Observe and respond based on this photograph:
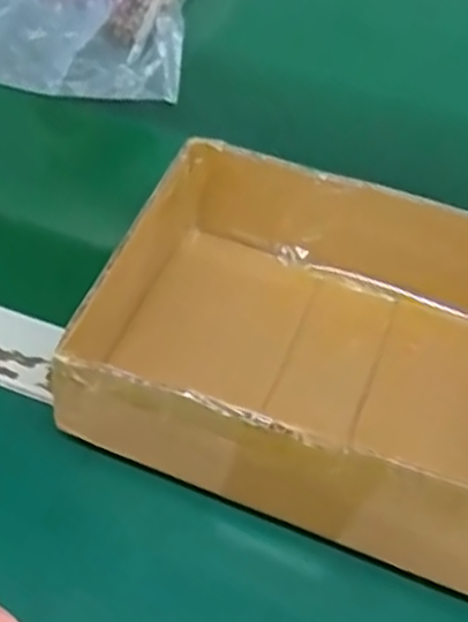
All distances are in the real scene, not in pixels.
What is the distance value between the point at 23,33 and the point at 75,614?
1.243ft

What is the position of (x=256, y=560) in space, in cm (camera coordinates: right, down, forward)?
(1.1, 11.1, 33.3)

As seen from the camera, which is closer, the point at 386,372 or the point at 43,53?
the point at 386,372

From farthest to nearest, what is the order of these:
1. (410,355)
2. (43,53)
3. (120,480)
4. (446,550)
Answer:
(43,53) > (410,355) > (120,480) > (446,550)

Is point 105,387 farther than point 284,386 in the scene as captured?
No

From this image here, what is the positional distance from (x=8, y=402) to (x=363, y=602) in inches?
7.32

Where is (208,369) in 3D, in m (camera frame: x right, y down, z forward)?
(-0.012, 0.028, 0.367)

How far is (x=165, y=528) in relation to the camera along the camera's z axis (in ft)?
1.143

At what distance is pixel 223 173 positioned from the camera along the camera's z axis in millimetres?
406

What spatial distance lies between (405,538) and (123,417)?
0.119 meters

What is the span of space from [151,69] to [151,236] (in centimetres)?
16.9

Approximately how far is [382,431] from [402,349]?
0.172 feet

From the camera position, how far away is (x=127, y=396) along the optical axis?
0.977ft

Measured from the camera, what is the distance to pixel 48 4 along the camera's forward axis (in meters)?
0.551

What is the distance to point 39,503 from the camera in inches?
13.99

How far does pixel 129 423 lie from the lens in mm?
309

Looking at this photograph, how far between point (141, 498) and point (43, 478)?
0.163 feet

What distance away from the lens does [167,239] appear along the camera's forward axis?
40.2cm

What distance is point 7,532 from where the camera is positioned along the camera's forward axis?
35.4 cm

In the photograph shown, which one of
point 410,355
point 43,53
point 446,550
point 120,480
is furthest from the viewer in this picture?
point 43,53

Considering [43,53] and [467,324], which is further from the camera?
[43,53]

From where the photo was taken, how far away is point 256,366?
37.3 centimetres

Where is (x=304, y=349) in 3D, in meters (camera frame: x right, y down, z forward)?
(0.034, 0.021, 0.386)
